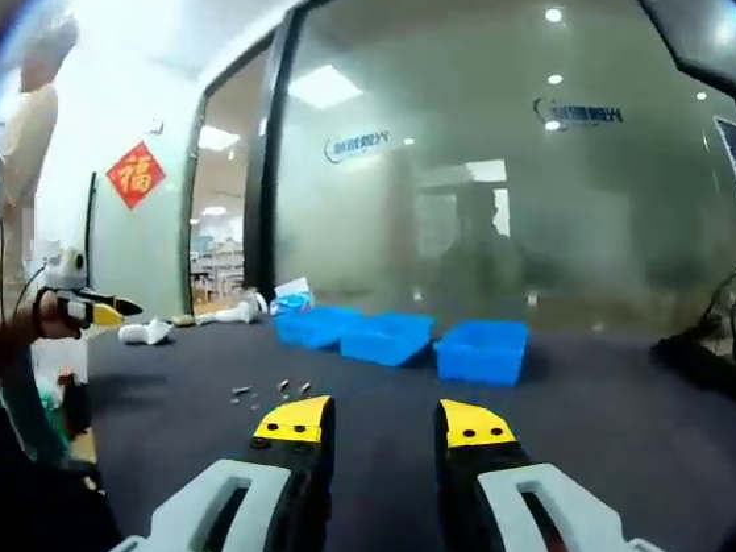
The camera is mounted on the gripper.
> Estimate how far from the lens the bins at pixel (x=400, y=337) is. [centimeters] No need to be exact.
43
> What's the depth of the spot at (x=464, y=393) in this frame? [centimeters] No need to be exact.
31
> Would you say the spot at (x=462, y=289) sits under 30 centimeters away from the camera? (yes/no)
no
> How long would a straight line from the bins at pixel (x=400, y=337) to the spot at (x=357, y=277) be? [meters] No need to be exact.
0.41
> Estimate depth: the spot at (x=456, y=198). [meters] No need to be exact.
0.64
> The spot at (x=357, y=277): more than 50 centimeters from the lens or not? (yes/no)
yes
